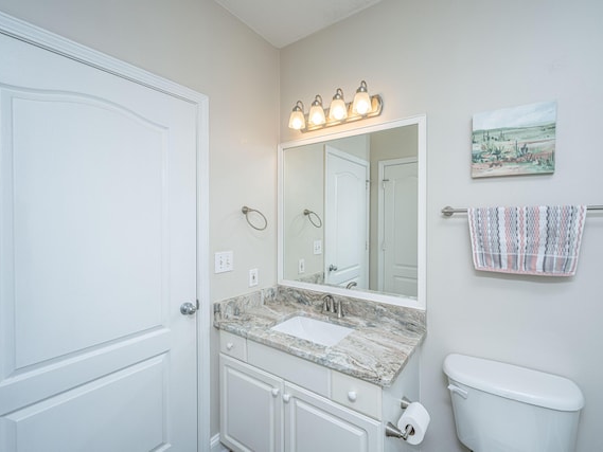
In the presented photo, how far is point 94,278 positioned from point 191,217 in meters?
0.49

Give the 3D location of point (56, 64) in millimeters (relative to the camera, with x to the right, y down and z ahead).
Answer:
(-920, -613, 1078)

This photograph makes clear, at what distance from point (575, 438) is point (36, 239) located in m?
2.21

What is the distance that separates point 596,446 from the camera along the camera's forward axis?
1036 mm

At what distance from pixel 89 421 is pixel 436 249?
1727 mm

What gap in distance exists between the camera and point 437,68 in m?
1.37

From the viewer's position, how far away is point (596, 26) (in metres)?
1.02

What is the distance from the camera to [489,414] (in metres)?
1.07

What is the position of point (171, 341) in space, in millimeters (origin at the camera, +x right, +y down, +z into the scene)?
(-659, 590, 1424)

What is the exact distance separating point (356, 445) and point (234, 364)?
2.44ft

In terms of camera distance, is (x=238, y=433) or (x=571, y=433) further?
(x=238, y=433)

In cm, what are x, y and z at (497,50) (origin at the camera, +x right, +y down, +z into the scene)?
(91, -81, 121)

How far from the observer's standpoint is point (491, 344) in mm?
1231

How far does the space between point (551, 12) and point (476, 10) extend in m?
0.30

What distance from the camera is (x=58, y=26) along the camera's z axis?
1.08 metres

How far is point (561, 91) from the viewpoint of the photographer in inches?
42.5

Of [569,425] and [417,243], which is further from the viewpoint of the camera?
[417,243]

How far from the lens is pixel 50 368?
1.08m

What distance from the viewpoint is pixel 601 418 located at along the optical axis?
102cm

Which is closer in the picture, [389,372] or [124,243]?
[389,372]

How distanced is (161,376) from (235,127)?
1436 millimetres
